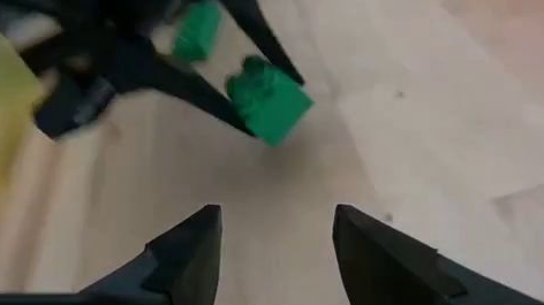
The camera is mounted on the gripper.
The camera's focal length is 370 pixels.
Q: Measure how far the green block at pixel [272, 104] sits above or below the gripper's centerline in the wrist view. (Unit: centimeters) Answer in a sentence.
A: To line the gripper up with the green block at pixel [272, 104] in its own frame, it must move 1.3 cm up.
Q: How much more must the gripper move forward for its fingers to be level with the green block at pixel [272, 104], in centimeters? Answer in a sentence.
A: Counting only the direction the gripper points, the green block at pixel [272, 104] is ahead of the jaw tips by 8.7 cm.
